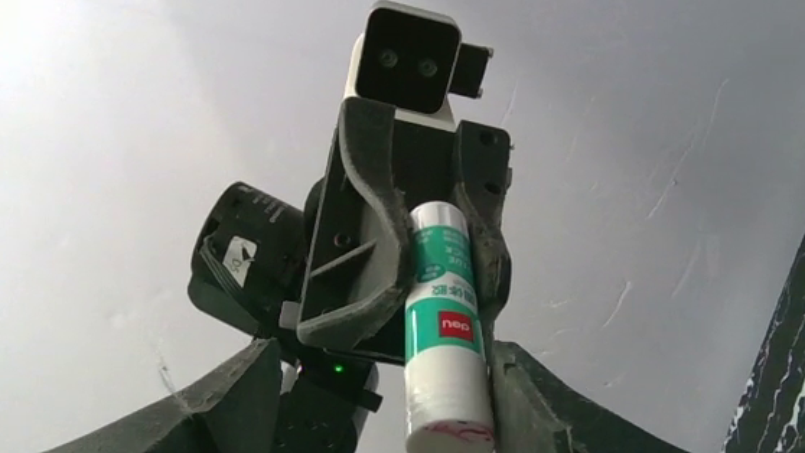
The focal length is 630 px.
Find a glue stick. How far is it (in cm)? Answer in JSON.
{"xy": [449, 439], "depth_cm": 13.2}
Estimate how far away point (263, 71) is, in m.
0.695
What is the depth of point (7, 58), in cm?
71.8
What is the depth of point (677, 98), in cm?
66.2
